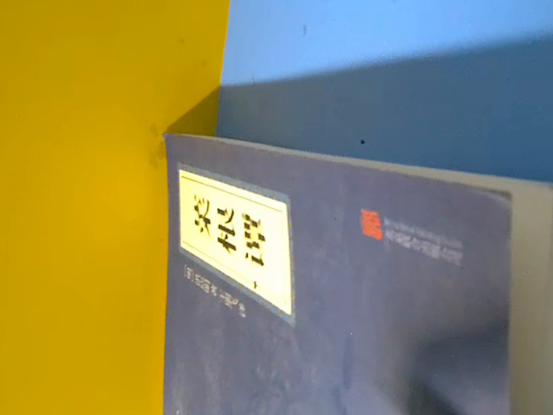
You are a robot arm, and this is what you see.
Question: Find out if the yellow title label at (238,239) is farther than 10 centimetres from the camera
Answer: yes

Question: What depth does the camera see the spot at pixel (117,336) at in cm? Digits only.
Answer: 24.3

Question: Report the point-to-point distance between the yellow title label at (238,239) and the spot at pixel (317,201). [cm] Digits only.
Answer: 5.2

Question: Could you estimate how far the spot at pixel (109,211) is from the camera in cm? Digits only.
Answer: 23.2

Question: Depth reading at the spot at pixel (104,254) in cm? Digits only.
Answer: 23.4

Question: depth of the spot at pixel (284,315)
[cm] Digits only.
Answer: 14.9

